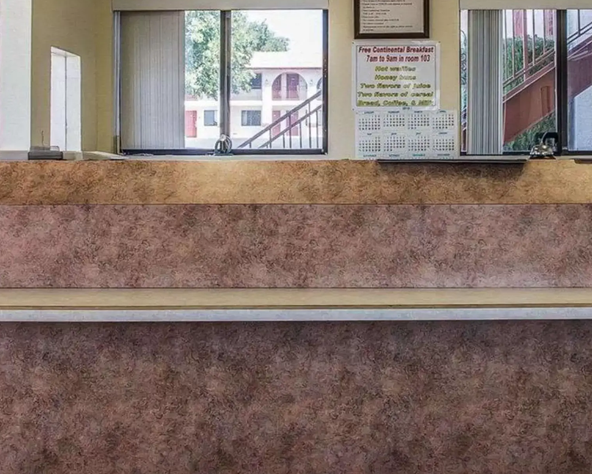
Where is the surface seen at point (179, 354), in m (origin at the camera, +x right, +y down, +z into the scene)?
(-0.32, 0.32, 2.21)

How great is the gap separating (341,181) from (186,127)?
2.87 metres

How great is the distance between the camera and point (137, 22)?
16.0 feet

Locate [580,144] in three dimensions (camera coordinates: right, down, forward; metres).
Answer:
(1.81, -0.59, 4.78)

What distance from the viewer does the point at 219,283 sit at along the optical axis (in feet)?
7.40

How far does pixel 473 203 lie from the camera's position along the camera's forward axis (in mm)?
2187

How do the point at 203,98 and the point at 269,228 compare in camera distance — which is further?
the point at 203,98

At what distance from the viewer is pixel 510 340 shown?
214cm

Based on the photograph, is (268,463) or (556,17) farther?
(556,17)

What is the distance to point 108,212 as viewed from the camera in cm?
228

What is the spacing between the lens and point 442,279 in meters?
2.20

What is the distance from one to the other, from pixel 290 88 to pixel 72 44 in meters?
1.34

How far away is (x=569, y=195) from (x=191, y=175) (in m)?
1.11

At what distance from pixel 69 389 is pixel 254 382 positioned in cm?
52

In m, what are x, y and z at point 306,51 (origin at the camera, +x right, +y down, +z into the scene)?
(0.07, -1.18, 4.82)

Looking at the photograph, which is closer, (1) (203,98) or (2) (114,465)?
(2) (114,465)

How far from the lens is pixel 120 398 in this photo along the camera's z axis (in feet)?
7.30

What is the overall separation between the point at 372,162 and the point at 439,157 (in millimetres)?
197

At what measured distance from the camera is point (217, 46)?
15.9ft

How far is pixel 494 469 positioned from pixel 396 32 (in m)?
3.11

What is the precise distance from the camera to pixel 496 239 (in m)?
2.18
